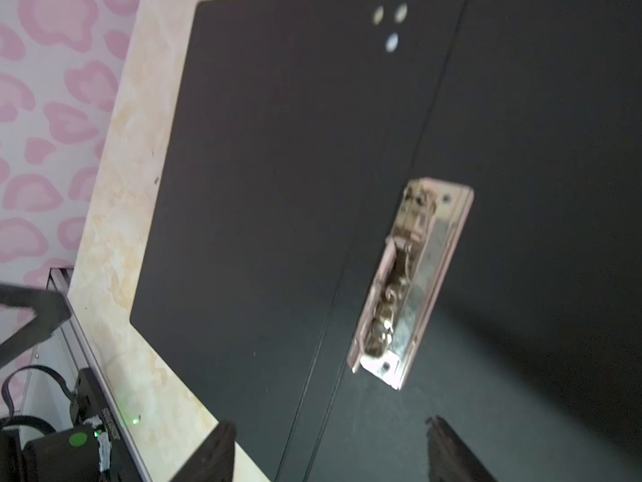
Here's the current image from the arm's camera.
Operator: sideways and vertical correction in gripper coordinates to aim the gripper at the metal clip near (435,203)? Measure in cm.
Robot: It's 5.5 cm right and 4.4 cm up in the gripper's frame.
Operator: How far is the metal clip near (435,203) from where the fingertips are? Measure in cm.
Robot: My estimate: 11.1 cm.
